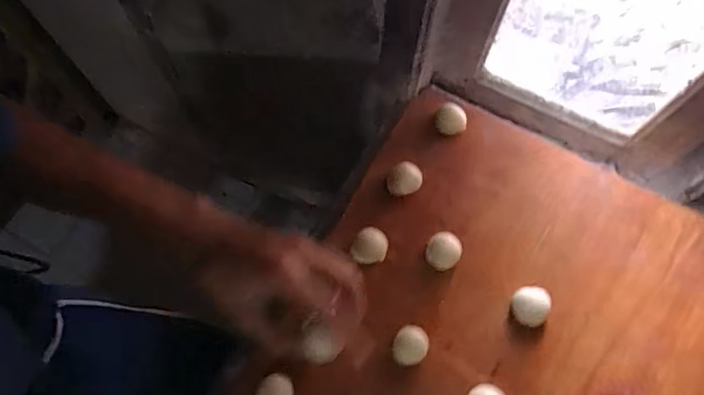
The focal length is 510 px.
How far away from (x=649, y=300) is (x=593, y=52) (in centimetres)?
132.0

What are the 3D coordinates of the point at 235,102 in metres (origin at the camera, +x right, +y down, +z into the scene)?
(-0.264, -0.216, 1.164)

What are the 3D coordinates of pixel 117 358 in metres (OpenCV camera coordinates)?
(-0.208, 0.143, 0.454)

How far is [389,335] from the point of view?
479 millimetres

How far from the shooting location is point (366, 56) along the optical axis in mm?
640

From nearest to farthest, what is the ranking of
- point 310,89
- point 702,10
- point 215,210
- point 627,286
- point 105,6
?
point 215,210 < point 627,286 < point 105,6 < point 310,89 < point 702,10

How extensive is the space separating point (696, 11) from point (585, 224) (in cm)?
166.0

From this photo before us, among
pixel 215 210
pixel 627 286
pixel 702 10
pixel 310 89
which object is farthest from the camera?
pixel 702 10

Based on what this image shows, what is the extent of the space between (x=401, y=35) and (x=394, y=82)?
7.0 centimetres

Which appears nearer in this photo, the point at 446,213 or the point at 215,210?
the point at 215,210

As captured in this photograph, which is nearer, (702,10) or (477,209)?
(477,209)

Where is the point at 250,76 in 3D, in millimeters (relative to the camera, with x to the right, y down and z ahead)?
(-221, -263, 1119)

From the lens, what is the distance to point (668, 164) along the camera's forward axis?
628 mm

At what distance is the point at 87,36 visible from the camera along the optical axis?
41.58 inches

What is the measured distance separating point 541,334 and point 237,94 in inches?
34.47

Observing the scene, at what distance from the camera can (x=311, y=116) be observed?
1.173m

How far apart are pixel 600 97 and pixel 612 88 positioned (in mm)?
39

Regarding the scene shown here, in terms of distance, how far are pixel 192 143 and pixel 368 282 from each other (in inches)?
33.50

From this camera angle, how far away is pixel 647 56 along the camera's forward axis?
1.702 m

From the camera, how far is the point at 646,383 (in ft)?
1.534

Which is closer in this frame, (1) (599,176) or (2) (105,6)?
(1) (599,176)

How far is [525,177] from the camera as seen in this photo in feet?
1.758

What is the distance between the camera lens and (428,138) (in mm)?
553
